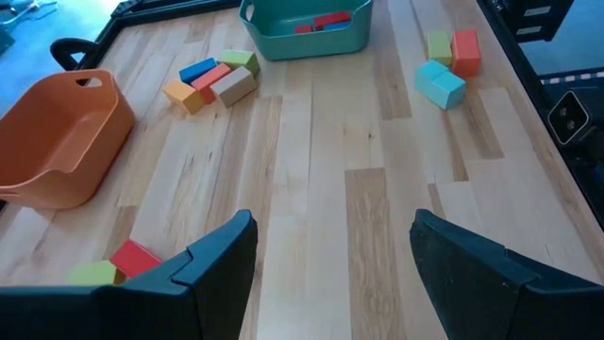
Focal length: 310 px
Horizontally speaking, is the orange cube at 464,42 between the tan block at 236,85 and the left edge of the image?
No.
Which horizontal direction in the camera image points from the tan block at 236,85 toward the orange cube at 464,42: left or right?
Right.
